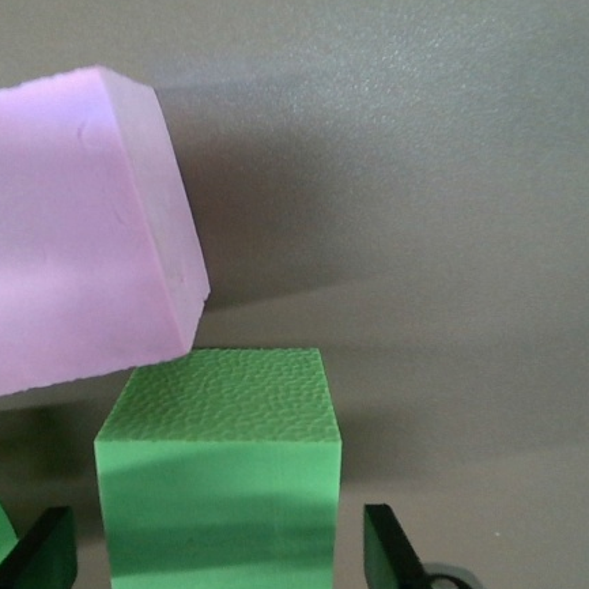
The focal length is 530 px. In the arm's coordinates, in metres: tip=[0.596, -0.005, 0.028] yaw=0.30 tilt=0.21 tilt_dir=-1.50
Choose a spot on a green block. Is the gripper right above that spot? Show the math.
Green block: pixel (221, 493)
Going straight down, the gripper lands at: (220, 516)
Error right in the image ≈ 0.003 m
Error up in the image ≈ 0.026 m
Image right, in the arm's axes = (cos(yaw), sin(yaw)) = (cos(0.30), sin(0.30)) = (0.955, 0.296)
Image up, in the arm's axes = (-sin(yaw), cos(yaw)) = (-0.296, 0.955)
Move = error right × image right + error up × image up = 0.003 × (0.955, 0.296) + 0.026 × (-0.296, 0.955) = (-0.005, 0.026) m
Target = tip + move = (0.596, -0.005) + (-0.005, 0.026) = (0.591, 0.021) m
Distance to move = √((-0.005)² + 0.026²) = 0.026 m
Lined up (within 0.02 m)? 0.026 ≥ 0.02, so no
